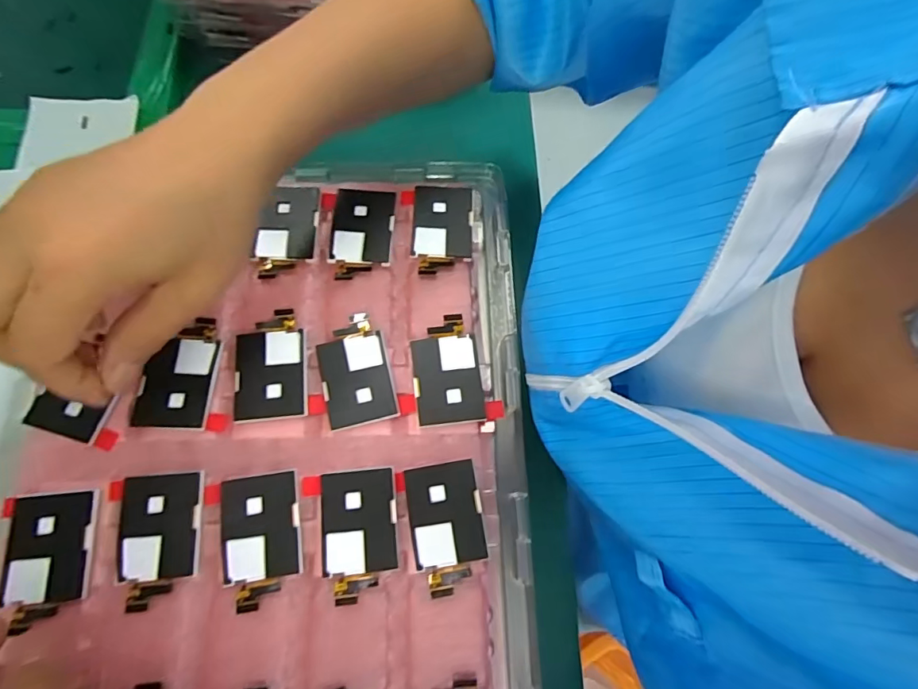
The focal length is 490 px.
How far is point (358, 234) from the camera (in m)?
0.28
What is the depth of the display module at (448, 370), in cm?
25.9
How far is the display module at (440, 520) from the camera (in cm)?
23.4
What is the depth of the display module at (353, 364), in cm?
25.7
